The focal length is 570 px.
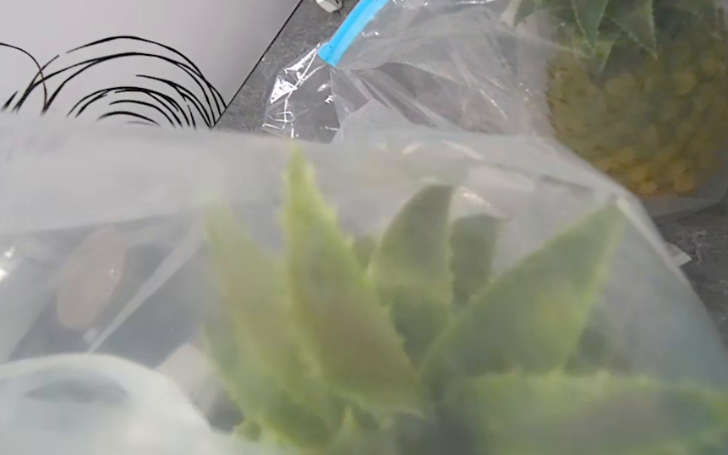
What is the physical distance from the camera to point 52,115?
65.8 centimetres

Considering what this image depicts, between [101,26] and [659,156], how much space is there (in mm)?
608

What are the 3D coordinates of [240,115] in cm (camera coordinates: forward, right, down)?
(70.4, -15.8, -13.5)

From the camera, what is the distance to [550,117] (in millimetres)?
372

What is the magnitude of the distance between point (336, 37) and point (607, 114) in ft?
0.55

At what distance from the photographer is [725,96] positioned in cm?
33.3

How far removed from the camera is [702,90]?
0.32 m

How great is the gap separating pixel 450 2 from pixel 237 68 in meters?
0.56

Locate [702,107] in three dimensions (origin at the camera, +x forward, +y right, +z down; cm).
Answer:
(32.5, 19.1, -6.4)

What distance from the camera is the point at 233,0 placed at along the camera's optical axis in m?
0.74

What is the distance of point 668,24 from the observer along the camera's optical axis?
278mm

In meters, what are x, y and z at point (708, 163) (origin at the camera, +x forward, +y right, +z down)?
(0.364, 0.216, -0.039)

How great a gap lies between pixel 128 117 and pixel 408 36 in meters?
0.52

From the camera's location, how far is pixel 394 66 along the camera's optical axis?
1.189ft

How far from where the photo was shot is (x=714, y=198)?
396 mm

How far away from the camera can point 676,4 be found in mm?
272
